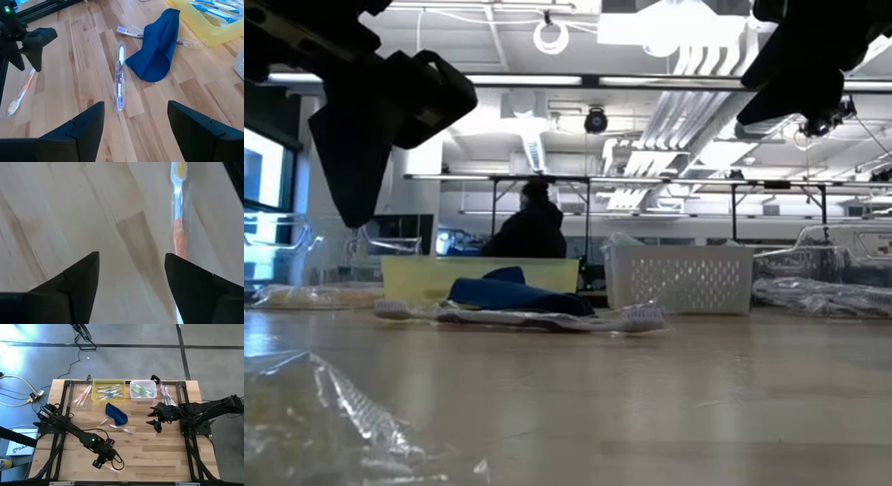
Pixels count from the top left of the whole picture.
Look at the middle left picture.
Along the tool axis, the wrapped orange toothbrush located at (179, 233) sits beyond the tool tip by 6 cm.
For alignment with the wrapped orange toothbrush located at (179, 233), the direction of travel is right.
